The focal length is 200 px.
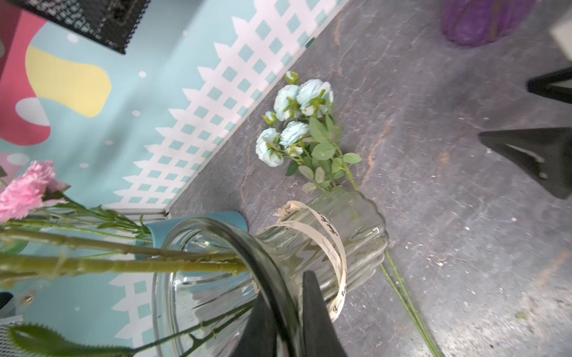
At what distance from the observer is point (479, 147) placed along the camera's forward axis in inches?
11.96

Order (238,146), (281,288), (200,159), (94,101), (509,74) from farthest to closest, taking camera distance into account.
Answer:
(200,159) → (238,146) → (94,101) → (509,74) → (281,288)

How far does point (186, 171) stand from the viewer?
643 millimetres

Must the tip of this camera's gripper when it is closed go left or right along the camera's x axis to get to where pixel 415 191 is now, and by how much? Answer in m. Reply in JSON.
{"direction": "right", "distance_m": 0.214}

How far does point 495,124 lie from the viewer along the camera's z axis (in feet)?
0.978

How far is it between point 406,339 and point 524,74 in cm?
41.5

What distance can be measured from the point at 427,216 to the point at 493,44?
273 mm

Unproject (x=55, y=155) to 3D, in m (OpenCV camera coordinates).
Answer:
(-0.486, -0.034, 0.416)

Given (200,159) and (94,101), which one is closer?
(94,101)

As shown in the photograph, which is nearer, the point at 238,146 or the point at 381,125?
the point at 381,125

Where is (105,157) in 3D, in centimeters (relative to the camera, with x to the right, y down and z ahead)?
(-43.6, -3.5, 47.3)

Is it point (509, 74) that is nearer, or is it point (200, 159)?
point (509, 74)

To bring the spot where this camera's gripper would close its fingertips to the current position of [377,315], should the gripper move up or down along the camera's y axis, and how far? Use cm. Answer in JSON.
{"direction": "down", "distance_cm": 17.7}

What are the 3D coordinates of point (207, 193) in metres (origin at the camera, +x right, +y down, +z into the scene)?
(-0.242, 0.057, 0.593)

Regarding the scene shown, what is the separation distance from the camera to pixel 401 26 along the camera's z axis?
1.259 feet

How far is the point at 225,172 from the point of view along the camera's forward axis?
1.862 feet

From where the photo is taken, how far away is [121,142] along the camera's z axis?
468 mm

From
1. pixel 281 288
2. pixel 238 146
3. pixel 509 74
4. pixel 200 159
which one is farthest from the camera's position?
pixel 200 159

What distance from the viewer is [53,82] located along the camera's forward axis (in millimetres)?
335

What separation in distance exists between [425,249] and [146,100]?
59.7 cm

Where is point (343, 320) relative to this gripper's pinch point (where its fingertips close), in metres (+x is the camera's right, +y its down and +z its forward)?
(0.099, 0.203, 0.271)

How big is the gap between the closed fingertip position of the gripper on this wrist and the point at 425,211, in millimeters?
322

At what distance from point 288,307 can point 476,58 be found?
1.464ft

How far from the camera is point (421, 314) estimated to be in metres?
0.312

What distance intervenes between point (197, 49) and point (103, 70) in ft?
0.547

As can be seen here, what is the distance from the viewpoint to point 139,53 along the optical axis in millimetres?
366

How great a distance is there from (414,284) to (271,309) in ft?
1.140
